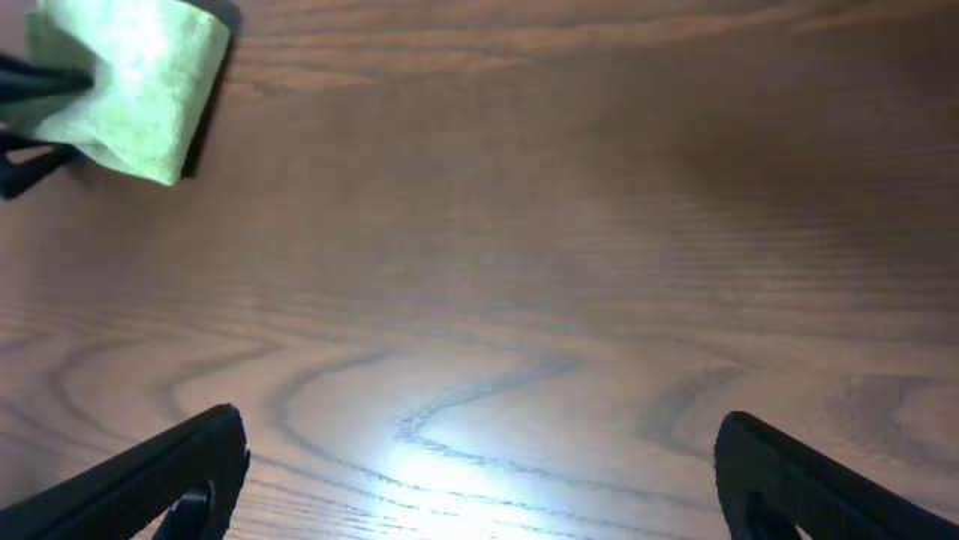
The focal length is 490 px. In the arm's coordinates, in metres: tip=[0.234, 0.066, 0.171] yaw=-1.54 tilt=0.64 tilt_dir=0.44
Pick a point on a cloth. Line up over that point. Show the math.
Cloth: at (147, 44)
Spot straight below the gripper: (569, 381)
Gap right in the picture ≈ -0.292 m
Gap up in the picture ≈ 0.231 m
Picture right, in the arm's axes = (cos(yaw), sin(yaw)) = (cos(-1.54), sin(-1.54)) = (0.031, -1.000)
Picture up, in the arm's axes = (-sin(yaw), cos(yaw)) = (1.000, 0.031)
Move = gap right · picture right + gap up · picture up = -0.292 · (0.031, -1.000) + 0.231 · (1.000, 0.031) = (0.222, 0.299) m
Goal = tip + move = (0.234, 0.066) + (0.222, 0.299) = (0.456, 0.365) m
Distance to move = √(0.222² + 0.299²) = 0.372 m
Already lined up (within 0.02 m)? 0.372 ≥ 0.02, so no
